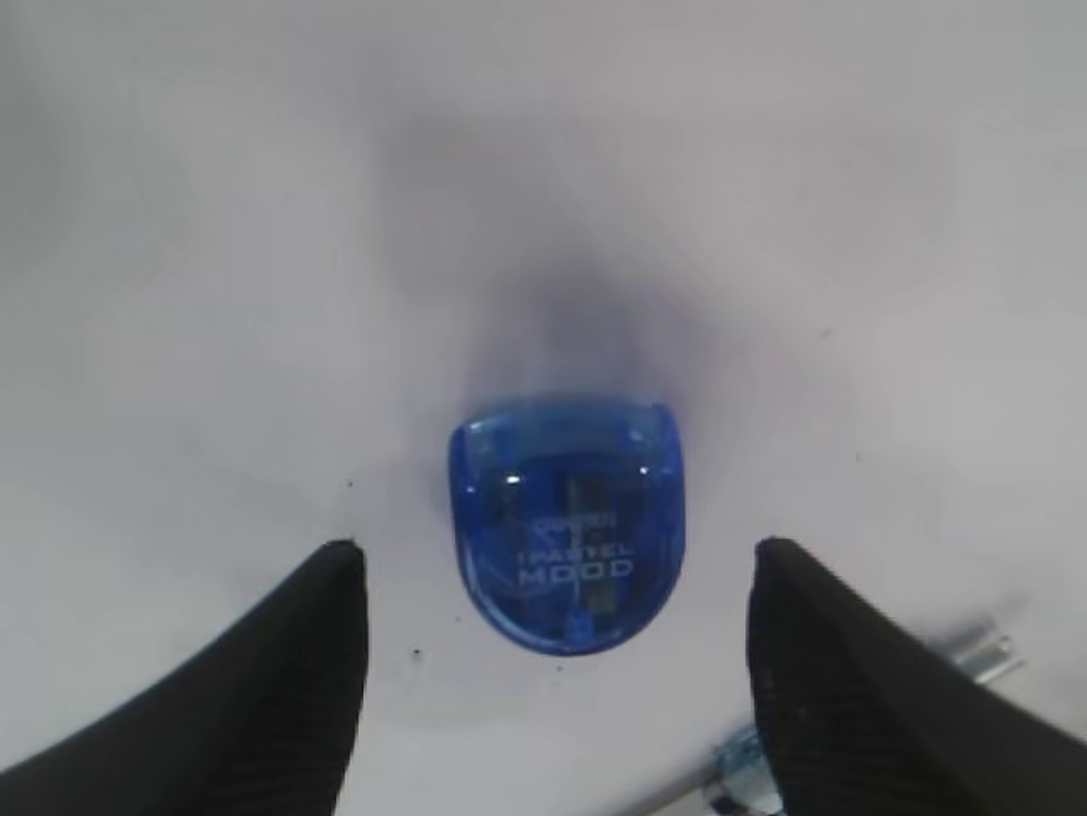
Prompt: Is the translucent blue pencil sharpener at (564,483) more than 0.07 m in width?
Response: no

